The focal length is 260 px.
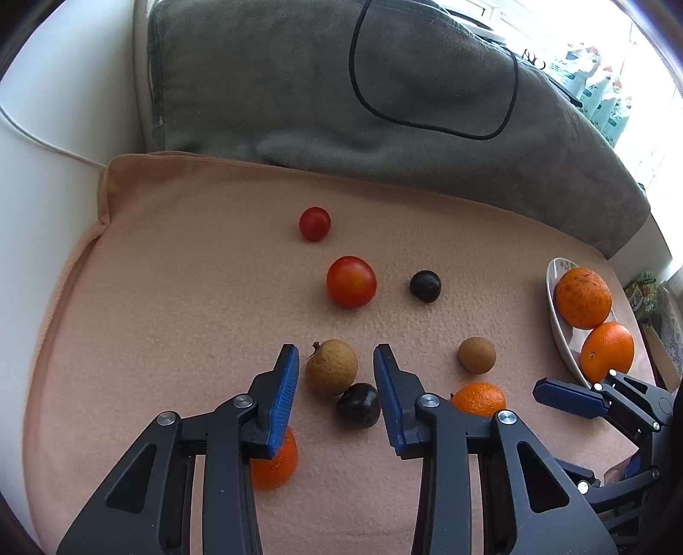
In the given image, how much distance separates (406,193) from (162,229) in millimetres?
234

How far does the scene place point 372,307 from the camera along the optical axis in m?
0.178

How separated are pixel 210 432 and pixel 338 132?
238 mm

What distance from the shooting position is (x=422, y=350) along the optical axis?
0.540ft

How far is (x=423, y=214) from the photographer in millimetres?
248

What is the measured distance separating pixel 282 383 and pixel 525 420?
0.182 meters

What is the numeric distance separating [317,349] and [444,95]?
22.4 centimetres

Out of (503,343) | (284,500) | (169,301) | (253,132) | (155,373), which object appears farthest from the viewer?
(253,132)

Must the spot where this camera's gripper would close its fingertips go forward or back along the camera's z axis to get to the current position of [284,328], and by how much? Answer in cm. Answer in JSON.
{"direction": "forward", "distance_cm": 2.5}

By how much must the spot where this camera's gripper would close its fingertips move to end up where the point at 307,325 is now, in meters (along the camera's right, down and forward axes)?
(-0.018, -0.009, 0.029)

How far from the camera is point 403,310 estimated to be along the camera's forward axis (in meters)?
0.180

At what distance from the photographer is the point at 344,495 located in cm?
10.3

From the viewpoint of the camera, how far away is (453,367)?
0.159m

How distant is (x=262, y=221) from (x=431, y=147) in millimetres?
166

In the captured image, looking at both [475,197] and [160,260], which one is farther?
[475,197]

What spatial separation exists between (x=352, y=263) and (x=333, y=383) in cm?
7.2

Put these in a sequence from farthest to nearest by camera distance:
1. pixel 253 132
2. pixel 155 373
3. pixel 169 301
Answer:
pixel 253 132, pixel 169 301, pixel 155 373

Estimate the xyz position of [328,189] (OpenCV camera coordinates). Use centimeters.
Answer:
(-0.8, -9.0, 24.0)

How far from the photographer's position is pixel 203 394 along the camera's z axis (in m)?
0.121

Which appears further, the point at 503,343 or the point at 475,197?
the point at 475,197

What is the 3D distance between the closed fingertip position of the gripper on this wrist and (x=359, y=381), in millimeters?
30

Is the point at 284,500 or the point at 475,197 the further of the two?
the point at 475,197

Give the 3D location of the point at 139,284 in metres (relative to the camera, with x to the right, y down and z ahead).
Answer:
(-0.140, 0.000, 0.148)

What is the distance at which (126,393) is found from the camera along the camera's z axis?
106 millimetres

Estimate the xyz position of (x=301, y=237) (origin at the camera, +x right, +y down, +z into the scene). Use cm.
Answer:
(-2.7, -3.6, 20.1)

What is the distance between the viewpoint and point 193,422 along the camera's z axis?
0.221 feet

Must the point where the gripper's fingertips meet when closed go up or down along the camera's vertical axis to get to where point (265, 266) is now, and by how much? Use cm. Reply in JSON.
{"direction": "up", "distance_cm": 4.7}
